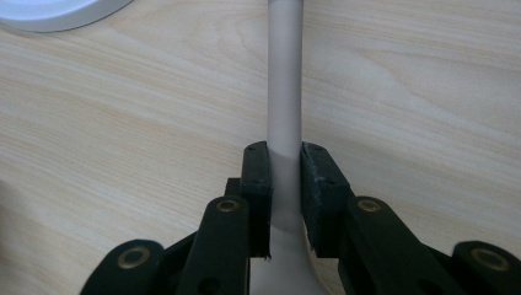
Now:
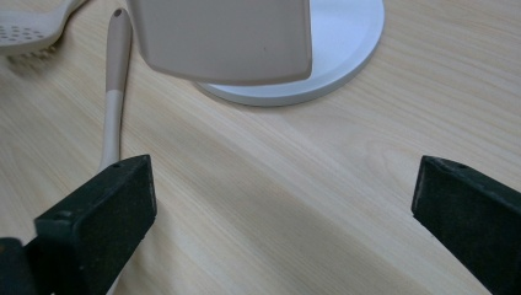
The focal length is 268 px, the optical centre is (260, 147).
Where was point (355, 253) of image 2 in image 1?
[227, 159]
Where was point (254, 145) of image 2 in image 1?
[90, 76]
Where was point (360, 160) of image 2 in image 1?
[212, 47]
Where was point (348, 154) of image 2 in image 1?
[197, 45]
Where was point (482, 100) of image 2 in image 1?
out of view
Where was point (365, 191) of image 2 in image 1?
[224, 82]
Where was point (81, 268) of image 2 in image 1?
on the gripper
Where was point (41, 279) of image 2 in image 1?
on the gripper
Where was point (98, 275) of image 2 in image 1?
on the gripper
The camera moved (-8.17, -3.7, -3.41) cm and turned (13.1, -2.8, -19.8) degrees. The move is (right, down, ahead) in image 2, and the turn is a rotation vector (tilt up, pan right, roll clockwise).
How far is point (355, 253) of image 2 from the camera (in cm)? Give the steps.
In image 1: (227, 159)
Lens distortion: small
Corrected for the turn = (227, 159) rotated by (-13.1, 2.8, 19.8) degrees = (226, 210)
Shift in x = 226 - 355 = -129 px
Pixels from centre = 226 - 260 = -34 px
Depth = (focal length × move right - pixels from centre × move ahead) / shift = (268 × (-8.17) - (-34) × (-3.41)) / (-129) = (-2189.56 - 115.94) / (-129) = -2305.5 / (-129) = 17.9 cm
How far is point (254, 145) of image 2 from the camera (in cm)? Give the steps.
In image 1: (90, 76)
Lens distortion: small
Corrected for the turn = (90, 76) rotated by (-13.1, 2.8, 19.8) degrees = (137, 92)
Shift in x = 137 - 254 = -117 px
Pixels from centre = 137 - 260 = -123 px
Depth = (focal length × move right - pixels from centre × move ahead) / shift = (268 × (-8.17) - (-123) × (-3.41)) / (-117) = (-2189.56 - 419.43) / (-117) = -2608.99 / (-117) = 22.3 cm
